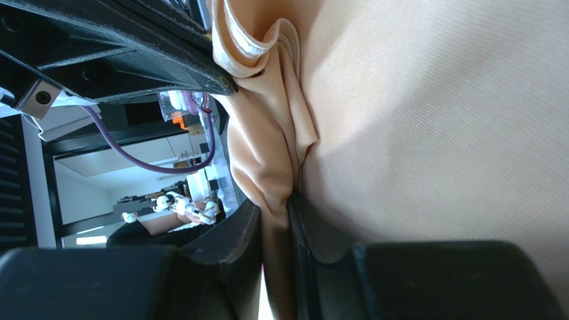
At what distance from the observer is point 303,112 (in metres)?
0.110

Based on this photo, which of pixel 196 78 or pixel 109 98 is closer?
pixel 196 78

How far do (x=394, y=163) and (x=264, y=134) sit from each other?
0.055 meters

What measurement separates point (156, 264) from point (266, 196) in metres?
0.077

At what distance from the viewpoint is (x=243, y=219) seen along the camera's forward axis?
0.324ft

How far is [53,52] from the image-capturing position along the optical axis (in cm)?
11.7

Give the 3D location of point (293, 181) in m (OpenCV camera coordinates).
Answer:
(0.005, 0.010, 0.122)

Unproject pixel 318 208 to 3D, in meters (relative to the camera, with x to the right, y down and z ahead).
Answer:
(0.016, 0.020, 0.117)

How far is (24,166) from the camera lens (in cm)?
297.2

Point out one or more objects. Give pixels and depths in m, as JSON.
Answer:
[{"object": "napkin", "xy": [434, 120], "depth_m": 0.057}]

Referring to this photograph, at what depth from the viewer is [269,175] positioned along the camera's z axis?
0.113m

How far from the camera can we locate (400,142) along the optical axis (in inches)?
2.62

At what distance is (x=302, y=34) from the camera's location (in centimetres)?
10.2

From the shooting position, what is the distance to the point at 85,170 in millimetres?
3663

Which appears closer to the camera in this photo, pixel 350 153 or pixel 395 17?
pixel 395 17

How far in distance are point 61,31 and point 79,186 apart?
4192mm

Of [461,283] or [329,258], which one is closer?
[461,283]

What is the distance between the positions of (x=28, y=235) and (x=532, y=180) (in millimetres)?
3830
